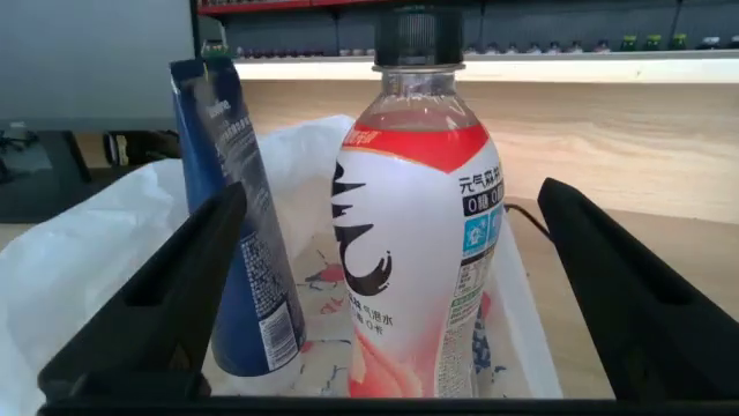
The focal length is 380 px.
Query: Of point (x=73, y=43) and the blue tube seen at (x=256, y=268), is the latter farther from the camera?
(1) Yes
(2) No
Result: 2
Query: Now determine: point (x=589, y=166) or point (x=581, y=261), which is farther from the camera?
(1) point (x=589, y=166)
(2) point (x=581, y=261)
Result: 1
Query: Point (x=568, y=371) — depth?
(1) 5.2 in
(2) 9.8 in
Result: 2
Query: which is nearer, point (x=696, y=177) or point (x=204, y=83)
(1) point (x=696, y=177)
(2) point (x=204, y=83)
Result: 2
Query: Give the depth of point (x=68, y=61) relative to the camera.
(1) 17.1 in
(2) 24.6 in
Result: 1
